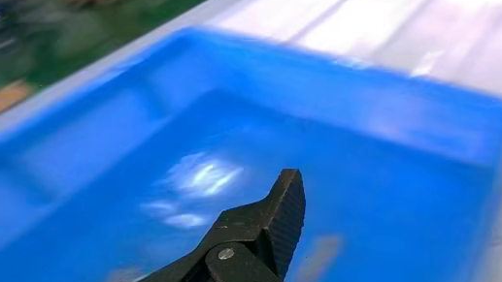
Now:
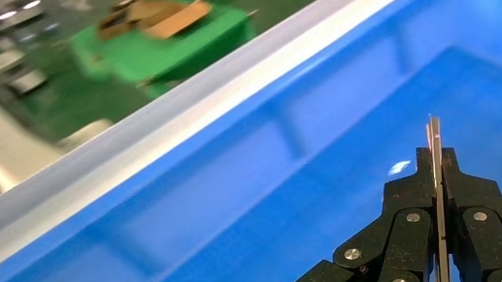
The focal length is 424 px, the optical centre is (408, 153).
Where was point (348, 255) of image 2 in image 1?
on the gripper
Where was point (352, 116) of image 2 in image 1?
[104, 160]
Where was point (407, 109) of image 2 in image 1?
[160, 146]
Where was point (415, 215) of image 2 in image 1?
on the gripper
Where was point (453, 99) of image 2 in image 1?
[204, 133]
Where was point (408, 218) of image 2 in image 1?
on the gripper
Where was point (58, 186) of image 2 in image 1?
out of view
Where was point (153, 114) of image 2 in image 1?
out of view
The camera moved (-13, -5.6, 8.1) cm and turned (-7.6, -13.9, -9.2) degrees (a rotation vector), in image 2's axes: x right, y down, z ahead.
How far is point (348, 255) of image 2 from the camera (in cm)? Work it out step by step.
In image 1: it moves with the camera, so can't triangulate
Depth by eye ~ 10.5 cm
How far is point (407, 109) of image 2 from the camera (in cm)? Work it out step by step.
In image 1: (160, 146)
Lens distortion: small
Without the rotation = (160, 146) rotated by (7.6, 13.9, 9.2) degrees = (288, 64)
Disparity in x = 288 - 407 = -119 px
Pixels from centre = 288 - 408 = -120 px
Depth = (focal length * move right - pixels from centre * move ahead) / disparity = (424 * (-13) - (-120) * 8.1) / (-119) = (-5512 - (-972)) / (-119) = -4540 / (-119) = 38.2 cm
